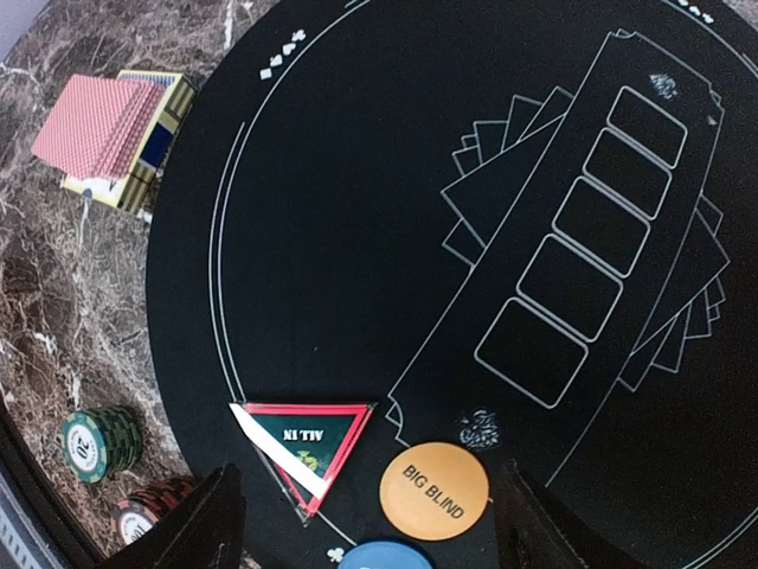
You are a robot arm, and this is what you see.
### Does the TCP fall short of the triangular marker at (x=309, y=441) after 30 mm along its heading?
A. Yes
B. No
A

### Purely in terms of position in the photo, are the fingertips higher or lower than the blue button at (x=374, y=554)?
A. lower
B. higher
B

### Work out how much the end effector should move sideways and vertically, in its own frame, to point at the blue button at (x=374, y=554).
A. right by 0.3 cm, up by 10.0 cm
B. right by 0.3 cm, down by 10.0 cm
B

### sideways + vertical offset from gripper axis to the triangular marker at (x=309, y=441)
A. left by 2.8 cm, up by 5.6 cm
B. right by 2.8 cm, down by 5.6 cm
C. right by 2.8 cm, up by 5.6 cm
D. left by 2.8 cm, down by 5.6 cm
D

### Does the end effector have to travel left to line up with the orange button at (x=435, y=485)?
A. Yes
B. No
B

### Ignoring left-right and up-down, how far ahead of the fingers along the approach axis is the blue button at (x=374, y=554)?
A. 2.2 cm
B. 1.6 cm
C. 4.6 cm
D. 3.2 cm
D

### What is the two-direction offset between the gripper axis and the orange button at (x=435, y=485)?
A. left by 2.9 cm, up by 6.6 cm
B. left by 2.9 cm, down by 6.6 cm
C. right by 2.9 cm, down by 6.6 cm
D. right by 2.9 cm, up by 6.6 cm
C

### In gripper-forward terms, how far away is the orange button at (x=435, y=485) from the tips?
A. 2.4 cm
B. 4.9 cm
B

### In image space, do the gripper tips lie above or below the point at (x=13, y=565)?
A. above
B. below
A

